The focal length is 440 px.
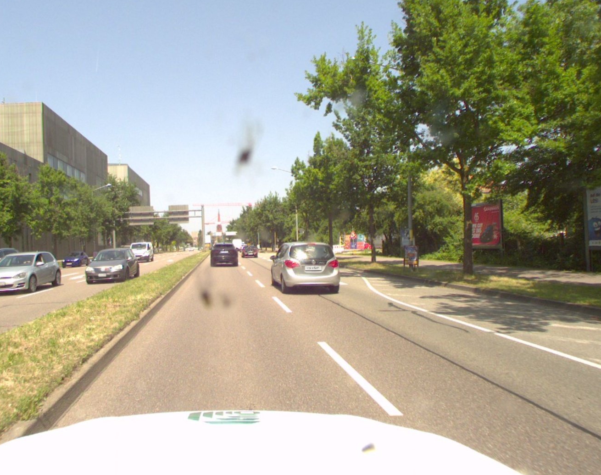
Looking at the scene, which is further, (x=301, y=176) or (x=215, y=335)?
(x=301, y=176)

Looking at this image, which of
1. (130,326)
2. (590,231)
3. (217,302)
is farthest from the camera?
(590,231)

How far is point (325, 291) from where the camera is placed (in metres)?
14.2

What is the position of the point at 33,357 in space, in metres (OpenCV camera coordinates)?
(-3.05, 1.35, 4.60)

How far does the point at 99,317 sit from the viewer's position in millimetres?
7442

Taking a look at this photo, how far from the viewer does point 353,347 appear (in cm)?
667

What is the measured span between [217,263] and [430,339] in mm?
23640

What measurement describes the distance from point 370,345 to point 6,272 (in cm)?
1337

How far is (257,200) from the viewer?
75068 millimetres

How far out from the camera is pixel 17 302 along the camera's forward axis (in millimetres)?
11308

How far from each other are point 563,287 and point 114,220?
5975cm

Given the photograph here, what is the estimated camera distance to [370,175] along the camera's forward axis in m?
25.1

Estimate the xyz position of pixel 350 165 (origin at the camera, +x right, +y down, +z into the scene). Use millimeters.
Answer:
(2474, -3901, 25526)

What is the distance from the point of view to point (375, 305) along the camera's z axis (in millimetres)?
11031

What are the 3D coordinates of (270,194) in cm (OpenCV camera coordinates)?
(-558, -715, 7521)

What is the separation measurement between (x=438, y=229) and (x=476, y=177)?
21310mm

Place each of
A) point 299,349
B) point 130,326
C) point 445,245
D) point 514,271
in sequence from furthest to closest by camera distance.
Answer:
point 445,245, point 514,271, point 130,326, point 299,349

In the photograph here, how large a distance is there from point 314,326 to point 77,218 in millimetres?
54008

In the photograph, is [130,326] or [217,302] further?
[217,302]

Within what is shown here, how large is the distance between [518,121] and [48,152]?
198ft

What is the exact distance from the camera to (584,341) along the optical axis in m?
7.43

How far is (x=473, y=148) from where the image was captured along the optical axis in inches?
686

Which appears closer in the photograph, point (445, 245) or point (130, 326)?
point (130, 326)
